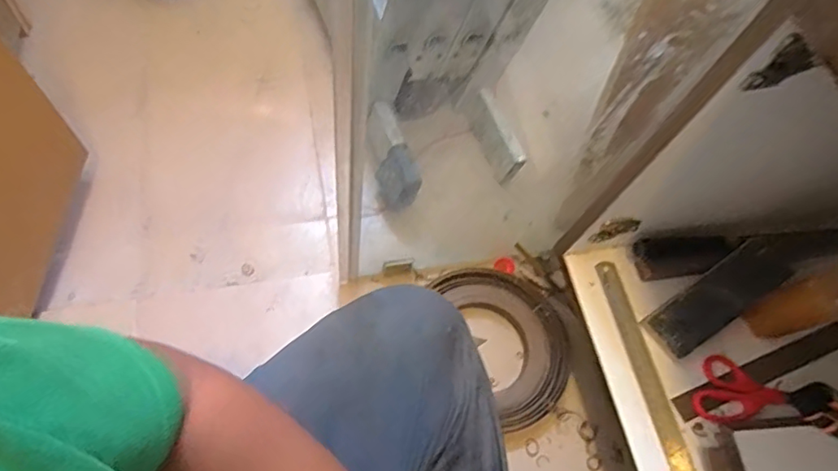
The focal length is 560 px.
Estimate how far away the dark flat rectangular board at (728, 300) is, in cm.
66.3
